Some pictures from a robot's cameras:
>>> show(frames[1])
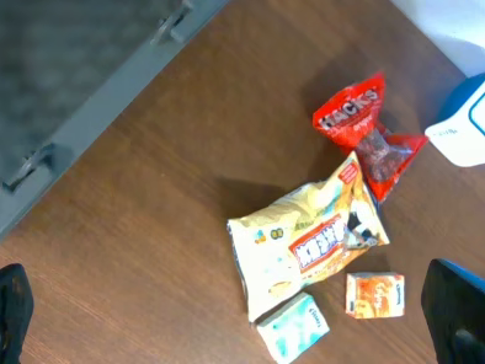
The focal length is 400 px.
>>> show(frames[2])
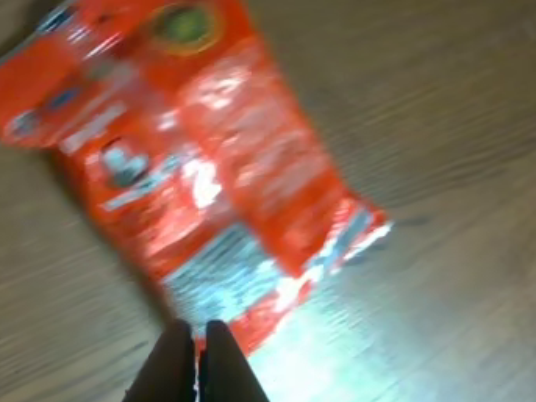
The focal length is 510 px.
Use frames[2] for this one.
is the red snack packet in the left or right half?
Left
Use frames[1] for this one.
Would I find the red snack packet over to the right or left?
Right
